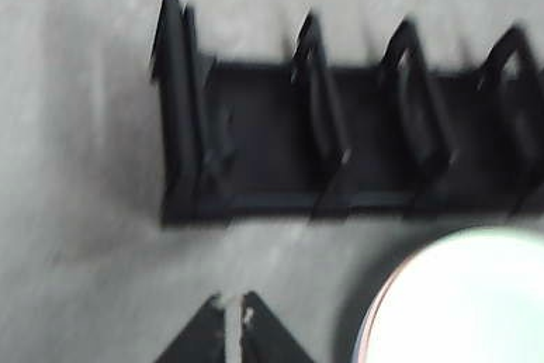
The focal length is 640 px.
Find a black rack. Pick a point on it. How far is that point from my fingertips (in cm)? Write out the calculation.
Where the fingertips would meet: at (239, 314), depth ≈ 12.3 cm
Black rack: at (302, 135), depth ≈ 42.5 cm
Forward = object depth - fingertip depth = 42.5 - 12.3 = 30.2 cm
Right of the fingertips ≈ 4.5 cm
Down from the fingertips ≈ -4.6 cm
Distance = sqrt(forward^2 + right^2 + down^2) = sqrt(30.2^2 + 4.5^2 + (-4.6)^2) = 30.9 cm
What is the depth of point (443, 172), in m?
0.366
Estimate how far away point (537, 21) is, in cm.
53.8
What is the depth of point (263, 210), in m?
0.384
